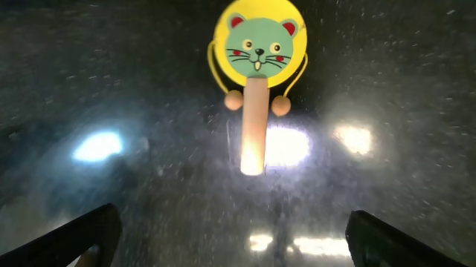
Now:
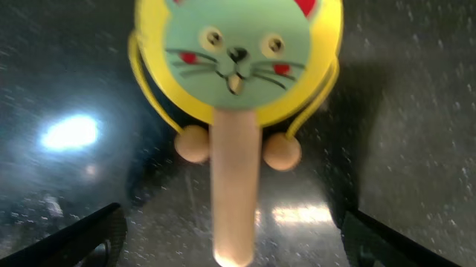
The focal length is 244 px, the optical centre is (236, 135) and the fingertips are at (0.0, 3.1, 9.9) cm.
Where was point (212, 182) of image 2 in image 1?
[243, 120]
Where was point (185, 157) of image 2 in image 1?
[229, 107]
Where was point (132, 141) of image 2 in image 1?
[199, 100]
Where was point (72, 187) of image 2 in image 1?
[158, 131]
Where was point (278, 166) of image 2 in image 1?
[278, 113]
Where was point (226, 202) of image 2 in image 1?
[249, 130]
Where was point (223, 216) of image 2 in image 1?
[247, 138]
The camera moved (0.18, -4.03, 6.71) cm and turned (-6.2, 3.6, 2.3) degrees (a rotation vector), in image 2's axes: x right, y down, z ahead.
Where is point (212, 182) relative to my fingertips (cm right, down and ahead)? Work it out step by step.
Match in image 1: (243, 120)
Lens distortion: small
With the camera's turn undone = (243, 120) rotated by (6.2, -3.6, -2.3) degrees = (226, 93)
Shift in y = 93 - 182 = -89 px
Pixels from centre = 93 - 135 = -42 px
Depth = (focal length * move down - pixels from centre * move ahead) / shift = (244 * (-4.03) - (-42) * 6.71) / (-89) = (-983.32 - (-281.82)) / (-89) = -701.5 / (-89) = 7.9 cm
Right of the camera = (x - centre x) * depth / focal length = (212 - 236) * 7.9 / 244 = -0.8 cm
Down from the camera = (y - centre y) * depth / focal length = (182 - 135) * 7.9 / 244 = 1.5 cm
Offset = (right, down, depth) - fingertips = (-0.8, 1.5, 7.9) - (0.0, 3.1, 9.9) = (-0.8, -1.6, -2.0) cm
Would the fingertips close on that exact spot? no
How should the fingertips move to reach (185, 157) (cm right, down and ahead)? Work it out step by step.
Match in image 1: (229, 107)
Lens distortion: small
With the camera's turn undone = (229, 107) rotated by (6.2, -3.6, -2.3) degrees = (212, 80)
Shift in y = 80 - 157 = -77 px
Pixels from centre = 80 - 135 = -55 px
Depth = (focal length * move down - pixels from centre * move ahead) / shift = (244 * (-4.03) - (-55) * 6.71) / (-77) = (-983.32 - (-369.05)) / (-77) = -614.27 / (-77) = 8.0 cm
Right of the camera = (x - centre x) * depth / focal length = (185 - 236) * 8.0 / 244 = -1.7 cm
Down from the camera = (y - centre y) * depth / focal length = (157 - 135) * 8.0 / 244 = 0.7 cm
Offset = (right, down, depth) - fingertips = (-1.7, 0.7, 8.0) - (0.0, 3.1, 9.9) = (-1.7, -2.4, -1.9) cm
Would the fingertips close on that exact spot? no
